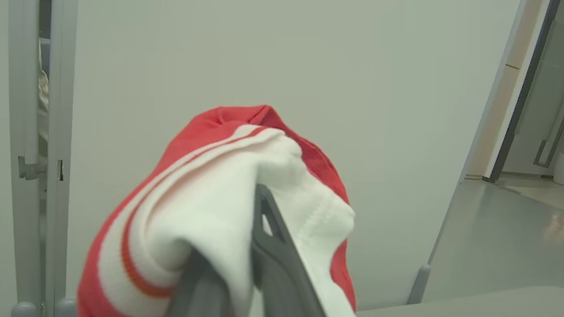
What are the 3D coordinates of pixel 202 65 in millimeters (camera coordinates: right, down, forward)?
(-136, -158, 548)

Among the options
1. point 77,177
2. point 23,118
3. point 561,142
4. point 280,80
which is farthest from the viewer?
point 561,142

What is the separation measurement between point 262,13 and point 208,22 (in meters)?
0.10

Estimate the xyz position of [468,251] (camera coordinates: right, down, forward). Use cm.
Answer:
(100.3, 50.8, 192.2)

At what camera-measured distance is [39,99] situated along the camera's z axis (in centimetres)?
44.9

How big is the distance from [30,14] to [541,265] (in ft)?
8.05

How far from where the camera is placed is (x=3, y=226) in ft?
1.52

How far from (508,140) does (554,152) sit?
94.9cm

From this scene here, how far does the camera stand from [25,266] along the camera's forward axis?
1.629 feet

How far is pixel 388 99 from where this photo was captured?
2.527 ft

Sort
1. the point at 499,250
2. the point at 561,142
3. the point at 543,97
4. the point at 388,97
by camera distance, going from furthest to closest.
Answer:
1. the point at 561,142
2. the point at 543,97
3. the point at 499,250
4. the point at 388,97

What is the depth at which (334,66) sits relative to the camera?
2.218ft

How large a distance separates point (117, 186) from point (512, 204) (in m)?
3.37

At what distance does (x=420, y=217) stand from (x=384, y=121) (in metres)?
0.33

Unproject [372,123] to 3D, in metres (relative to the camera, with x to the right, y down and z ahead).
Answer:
(0.195, -0.076, 0.769)

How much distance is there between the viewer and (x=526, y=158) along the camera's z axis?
3909 mm

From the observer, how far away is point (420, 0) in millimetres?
729

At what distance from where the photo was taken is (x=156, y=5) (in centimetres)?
48.7

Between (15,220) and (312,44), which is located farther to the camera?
(312,44)

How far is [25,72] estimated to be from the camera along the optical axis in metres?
0.43

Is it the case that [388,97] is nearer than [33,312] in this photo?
No

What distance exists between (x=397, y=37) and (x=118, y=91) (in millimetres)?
567

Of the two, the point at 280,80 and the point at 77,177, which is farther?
the point at 280,80
